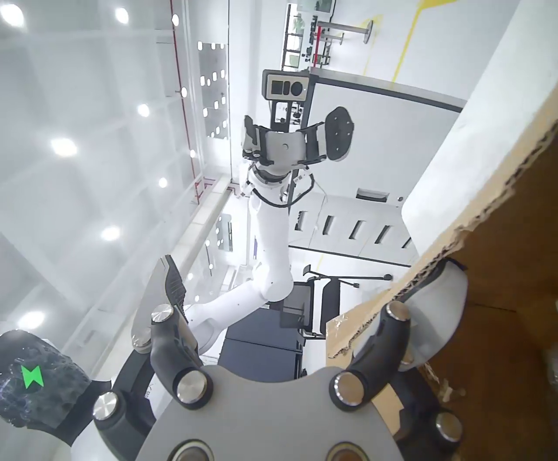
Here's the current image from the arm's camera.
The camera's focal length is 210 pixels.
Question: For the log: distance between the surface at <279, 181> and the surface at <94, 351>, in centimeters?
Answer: 532 centimeters.

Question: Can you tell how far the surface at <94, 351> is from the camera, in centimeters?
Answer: 384 centimeters.

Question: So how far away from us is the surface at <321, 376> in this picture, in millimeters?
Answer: 60 millimeters.

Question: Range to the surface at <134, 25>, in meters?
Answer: 3.11 meters.

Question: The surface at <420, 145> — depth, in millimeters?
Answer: 702 millimeters.

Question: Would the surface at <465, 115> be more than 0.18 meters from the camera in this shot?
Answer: Yes.

